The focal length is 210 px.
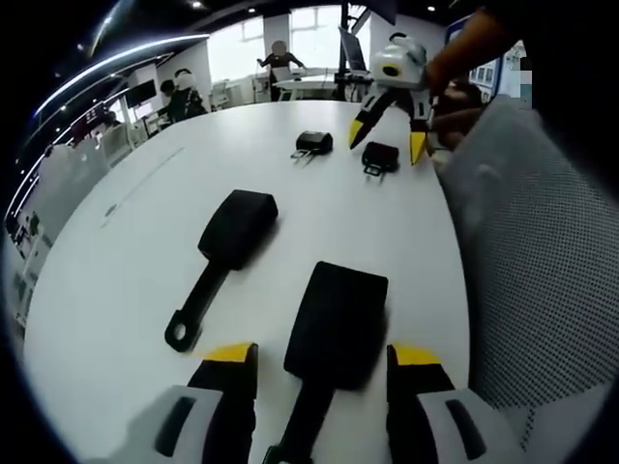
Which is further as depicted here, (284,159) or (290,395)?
(284,159)

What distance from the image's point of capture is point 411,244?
0.580ft

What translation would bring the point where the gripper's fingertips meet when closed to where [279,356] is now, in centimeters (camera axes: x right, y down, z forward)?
(-2.9, 1.6, 0.4)

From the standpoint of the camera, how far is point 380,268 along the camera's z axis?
0.530 ft

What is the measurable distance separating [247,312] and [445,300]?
0.157 m

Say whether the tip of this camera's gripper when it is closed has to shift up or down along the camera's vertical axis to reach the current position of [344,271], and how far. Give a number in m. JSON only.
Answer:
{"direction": "up", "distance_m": 0.042}

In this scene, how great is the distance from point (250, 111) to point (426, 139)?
0.605m

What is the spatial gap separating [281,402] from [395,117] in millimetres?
617

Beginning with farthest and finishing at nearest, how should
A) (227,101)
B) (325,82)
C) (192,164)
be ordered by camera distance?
(227,101), (325,82), (192,164)

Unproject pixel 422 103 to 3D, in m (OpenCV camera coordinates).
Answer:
(0.152, -0.205, 0.217)

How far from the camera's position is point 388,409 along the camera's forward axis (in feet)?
0.309

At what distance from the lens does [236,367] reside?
2.96 inches

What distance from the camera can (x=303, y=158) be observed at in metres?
0.275

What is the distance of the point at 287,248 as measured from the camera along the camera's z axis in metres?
0.175

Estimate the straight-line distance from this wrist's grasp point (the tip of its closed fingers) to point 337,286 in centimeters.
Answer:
3.5

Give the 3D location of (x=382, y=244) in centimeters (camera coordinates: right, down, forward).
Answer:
(5.8, 0.0, 17.7)

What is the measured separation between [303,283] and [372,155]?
0.661 ft

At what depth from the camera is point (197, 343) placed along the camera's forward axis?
121mm

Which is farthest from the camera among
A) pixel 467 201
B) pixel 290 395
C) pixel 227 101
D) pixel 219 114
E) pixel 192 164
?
pixel 227 101

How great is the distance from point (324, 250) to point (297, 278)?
0.113 ft

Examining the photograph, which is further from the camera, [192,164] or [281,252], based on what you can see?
[192,164]

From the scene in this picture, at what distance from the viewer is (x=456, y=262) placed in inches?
6.42

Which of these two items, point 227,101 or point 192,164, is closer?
point 192,164

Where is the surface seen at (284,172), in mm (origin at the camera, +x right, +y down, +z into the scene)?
(-42, -93, 251)

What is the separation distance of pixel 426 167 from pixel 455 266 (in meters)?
0.180

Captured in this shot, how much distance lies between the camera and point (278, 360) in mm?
118

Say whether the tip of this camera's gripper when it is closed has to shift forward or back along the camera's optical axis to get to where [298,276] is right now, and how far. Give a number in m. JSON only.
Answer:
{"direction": "forward", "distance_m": 0.042}
